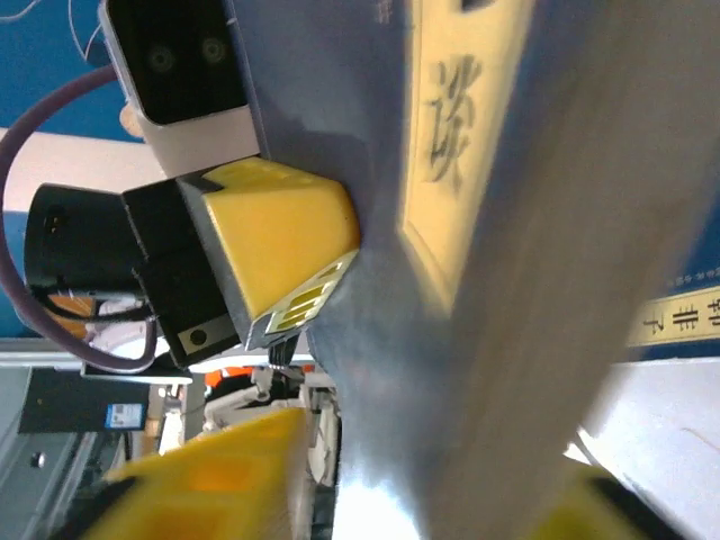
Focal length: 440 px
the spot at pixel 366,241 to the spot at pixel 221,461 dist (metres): 0.053
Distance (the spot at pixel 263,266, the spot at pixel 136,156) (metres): 0.633
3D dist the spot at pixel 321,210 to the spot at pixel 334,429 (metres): 1.291
